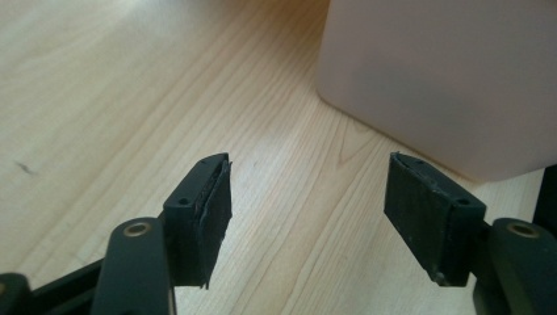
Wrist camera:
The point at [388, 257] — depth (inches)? 7 inches.
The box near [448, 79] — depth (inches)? 5 inches.
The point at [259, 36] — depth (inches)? 9 inches.
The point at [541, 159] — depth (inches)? 6 inches.
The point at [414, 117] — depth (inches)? 7 inches.
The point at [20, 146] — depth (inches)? 7 inches.
